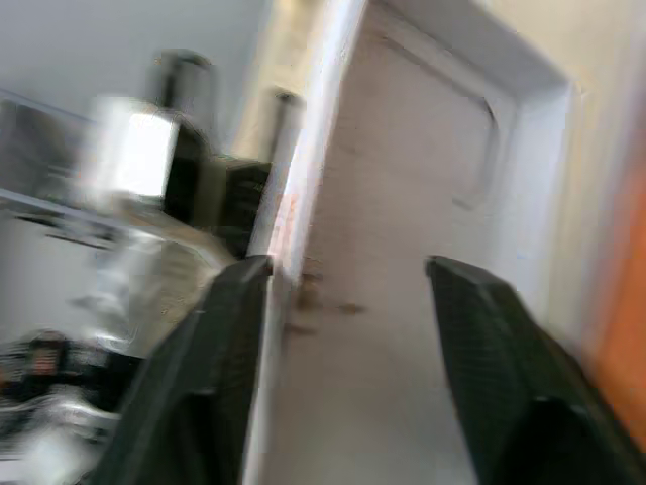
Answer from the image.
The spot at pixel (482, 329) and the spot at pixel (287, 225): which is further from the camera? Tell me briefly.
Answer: The spot at pixel (287, 225), it's more distant.
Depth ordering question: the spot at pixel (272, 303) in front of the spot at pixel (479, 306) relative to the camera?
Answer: No.
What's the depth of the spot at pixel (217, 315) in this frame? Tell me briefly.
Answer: About 6.8 centimetres.
